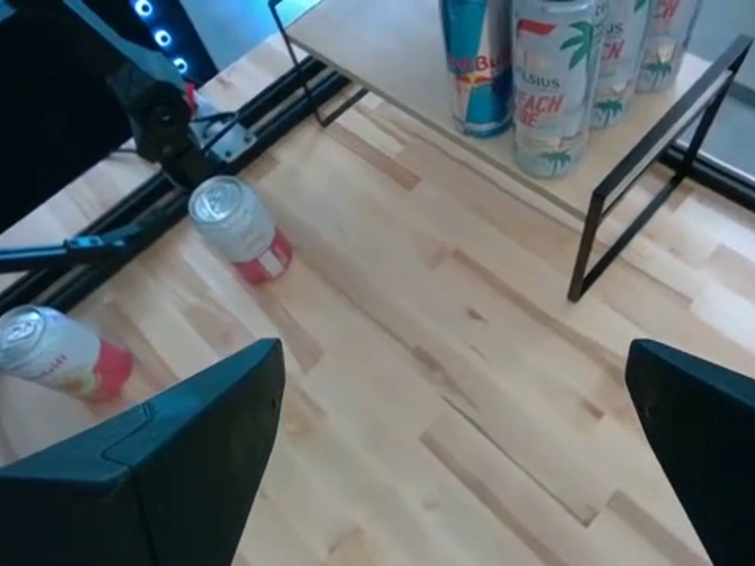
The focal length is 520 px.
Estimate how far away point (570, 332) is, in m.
0.503
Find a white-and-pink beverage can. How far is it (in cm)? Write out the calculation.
Location: (43, 348)
Endpoints: (43, 384), (75, 321)
Span in the image = √((75 − 43)² + (384 − 321)²) = 71 px
True span ≈ 6.2 cm
Distance from the camera = focal length × true span ÷ span in the image = 520 × 6.2 ÷ 71 = 45.4 cm
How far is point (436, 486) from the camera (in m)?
0.456
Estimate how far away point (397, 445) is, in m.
0.478
